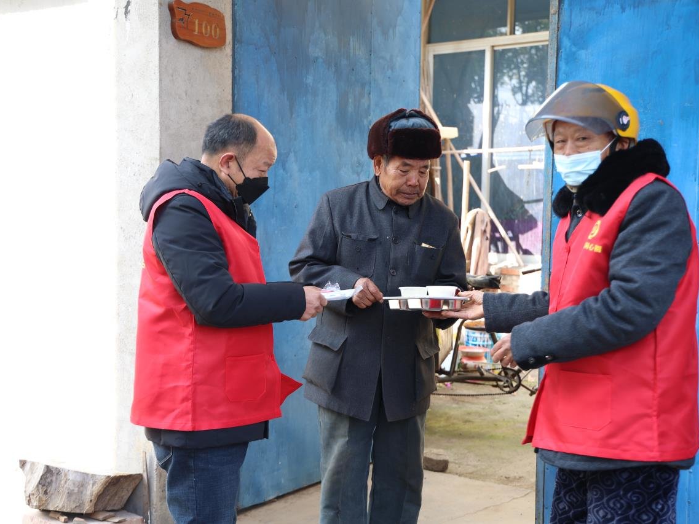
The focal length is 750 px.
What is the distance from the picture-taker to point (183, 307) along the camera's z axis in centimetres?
249

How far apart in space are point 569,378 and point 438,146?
1.20 metres

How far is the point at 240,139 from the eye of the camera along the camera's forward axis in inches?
106

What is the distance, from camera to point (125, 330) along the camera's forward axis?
3.87 meters

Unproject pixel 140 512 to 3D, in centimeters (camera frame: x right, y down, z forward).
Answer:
(-106, 127, 383)

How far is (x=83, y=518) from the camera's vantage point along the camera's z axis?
12.3 ft

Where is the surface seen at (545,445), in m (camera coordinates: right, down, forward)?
(0.58, 0.55, 2.24)

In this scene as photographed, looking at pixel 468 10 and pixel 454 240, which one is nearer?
pixel 454 240

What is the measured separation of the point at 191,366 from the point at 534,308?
1.18 metres

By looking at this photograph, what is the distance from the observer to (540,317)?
2.36 meters

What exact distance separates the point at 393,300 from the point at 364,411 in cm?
49

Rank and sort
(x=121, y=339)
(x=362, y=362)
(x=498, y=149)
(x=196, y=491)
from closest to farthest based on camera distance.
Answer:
(x=196, y=491) → (x=362, y=362) → (x=121, y=339) → (x=498, y=149)

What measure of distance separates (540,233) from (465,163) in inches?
55.1

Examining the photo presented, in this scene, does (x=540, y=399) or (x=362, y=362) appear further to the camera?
(x=362, y=362)

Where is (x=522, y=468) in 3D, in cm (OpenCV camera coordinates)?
(126, 150, 546)

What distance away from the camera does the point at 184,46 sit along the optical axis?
12.5 ft

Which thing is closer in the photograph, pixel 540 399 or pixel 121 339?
pixel 540 399

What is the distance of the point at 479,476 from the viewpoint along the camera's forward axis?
528 centimetres

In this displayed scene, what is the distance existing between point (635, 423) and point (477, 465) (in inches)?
144

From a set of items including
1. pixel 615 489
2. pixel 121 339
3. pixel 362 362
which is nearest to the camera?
pixel 615 489

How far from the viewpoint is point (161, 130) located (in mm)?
3698

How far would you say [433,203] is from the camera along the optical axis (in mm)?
3255

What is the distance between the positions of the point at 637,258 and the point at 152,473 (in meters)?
2.74
